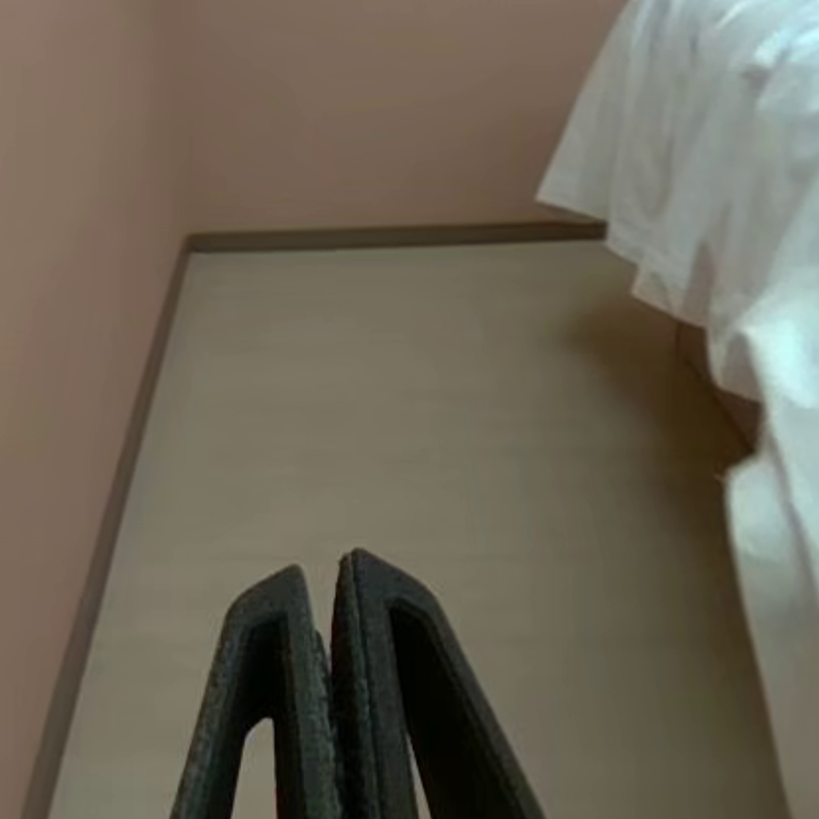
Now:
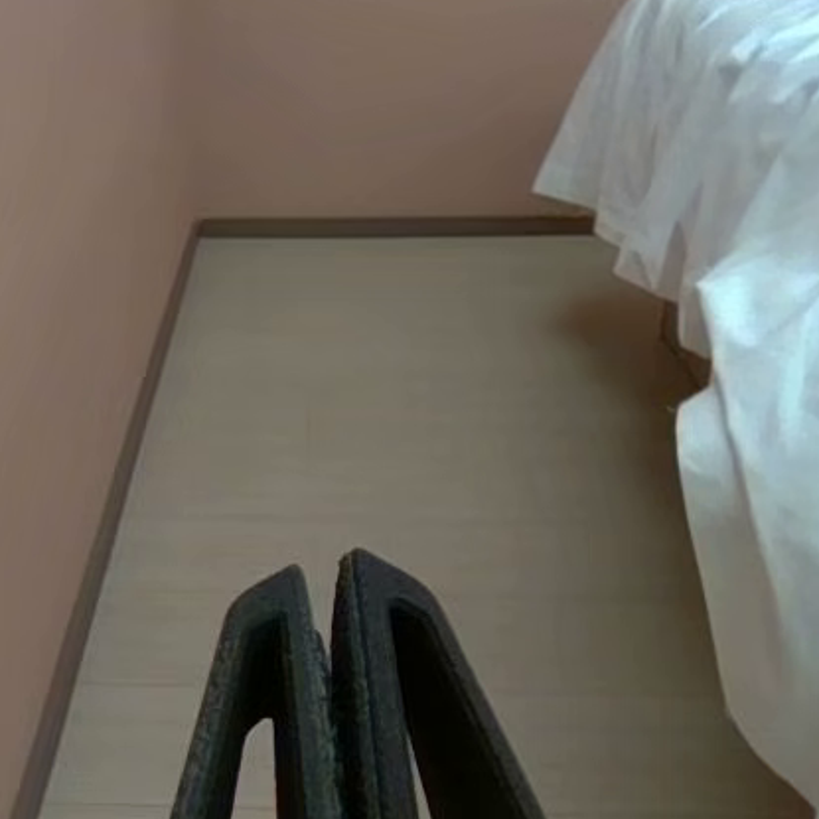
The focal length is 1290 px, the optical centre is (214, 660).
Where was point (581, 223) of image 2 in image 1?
[589, 231]
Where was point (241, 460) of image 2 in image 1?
[239, 493]
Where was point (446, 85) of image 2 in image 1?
[443, 89]
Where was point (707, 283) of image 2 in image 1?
[752, 326]
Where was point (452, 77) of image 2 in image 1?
[449, 80]
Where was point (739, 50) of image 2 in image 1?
[764, 52]
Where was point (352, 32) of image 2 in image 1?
[344, 36]
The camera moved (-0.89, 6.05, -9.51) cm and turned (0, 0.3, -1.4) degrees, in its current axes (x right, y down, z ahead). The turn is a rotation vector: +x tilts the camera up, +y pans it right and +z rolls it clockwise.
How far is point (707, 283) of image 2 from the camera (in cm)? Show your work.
Same point in image 1: (752, 326)
Lens distortion: small
Corrected for the turn = (752, 326) rotated by (0, -0.3, 1.4) degrees = (752, 340)
Shift in y = 340 − 283 = 57 px
Pixels from centre = 340 − 660 = -320 px
Depth = (focal length × move down − pixels from centre × move ahead) / shift = (1290 × 6.05 − (-320) × (-9.51)) / 57 = (7804.5 − 3043.2) / 57 = 4761.3 / 57 = 83.5 cm
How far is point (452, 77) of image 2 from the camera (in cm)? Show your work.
Same point in image 1: (449, 80)
Lens distortion: small
Corrected for the turn = (449, 80) rotated by (0, -0.3, 1.4) degrees = (456, 86)
Shift in y = 86 − 77 = 9 px, too small to triangulate
Depth ≈ 273.5 cm
